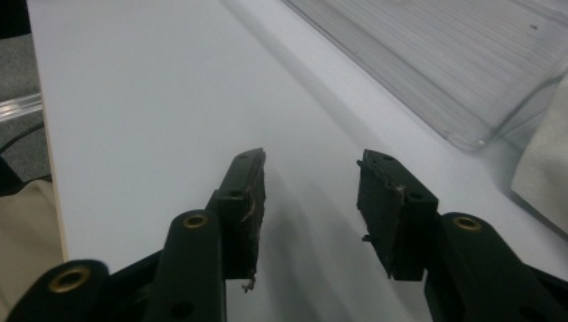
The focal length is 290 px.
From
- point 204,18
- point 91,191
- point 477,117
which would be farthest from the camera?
point 204,18

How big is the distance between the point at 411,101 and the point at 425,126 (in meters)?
0.018

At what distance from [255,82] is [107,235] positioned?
0.347ft

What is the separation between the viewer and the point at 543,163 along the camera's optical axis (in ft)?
0.349

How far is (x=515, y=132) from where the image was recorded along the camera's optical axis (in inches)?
5.74

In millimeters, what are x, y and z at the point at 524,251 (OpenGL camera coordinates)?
(90, -34, -108)

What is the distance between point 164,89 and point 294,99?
0.074m

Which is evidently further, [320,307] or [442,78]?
[442,78]

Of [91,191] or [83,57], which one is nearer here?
[91,191]

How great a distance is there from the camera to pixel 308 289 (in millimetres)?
104

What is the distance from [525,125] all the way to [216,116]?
6.27 inches

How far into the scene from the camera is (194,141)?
0.143 m

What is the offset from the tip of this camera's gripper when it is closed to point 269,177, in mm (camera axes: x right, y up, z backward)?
(-15, -1, -18)

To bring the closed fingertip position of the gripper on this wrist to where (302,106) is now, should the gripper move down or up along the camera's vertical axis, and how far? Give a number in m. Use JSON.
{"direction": "up", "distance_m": 0.035}

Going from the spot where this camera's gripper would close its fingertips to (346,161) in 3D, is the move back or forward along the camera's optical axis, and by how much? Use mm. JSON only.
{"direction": "forward", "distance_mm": 23}

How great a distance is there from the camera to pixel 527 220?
0.118 meters

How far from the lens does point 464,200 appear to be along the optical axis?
0.123 meters

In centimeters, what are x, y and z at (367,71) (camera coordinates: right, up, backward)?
(5.0, 5.2, -17.2)

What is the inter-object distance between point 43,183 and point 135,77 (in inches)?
4.16

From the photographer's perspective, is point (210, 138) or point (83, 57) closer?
point (210, 138)

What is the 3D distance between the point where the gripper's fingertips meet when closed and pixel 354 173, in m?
0.030

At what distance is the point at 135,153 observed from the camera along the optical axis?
139 mm

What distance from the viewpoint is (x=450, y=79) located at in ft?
0.545

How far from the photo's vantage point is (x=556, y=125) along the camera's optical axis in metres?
0.101

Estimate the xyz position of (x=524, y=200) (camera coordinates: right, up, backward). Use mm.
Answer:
(103, -17, -124)

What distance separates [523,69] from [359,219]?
0.146 m

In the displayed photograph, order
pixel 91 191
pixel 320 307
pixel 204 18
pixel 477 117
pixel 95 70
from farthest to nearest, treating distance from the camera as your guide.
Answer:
pixel 204 18, pixel 95 70, pixel 477 117, pixel 91 191, pixel 320 307
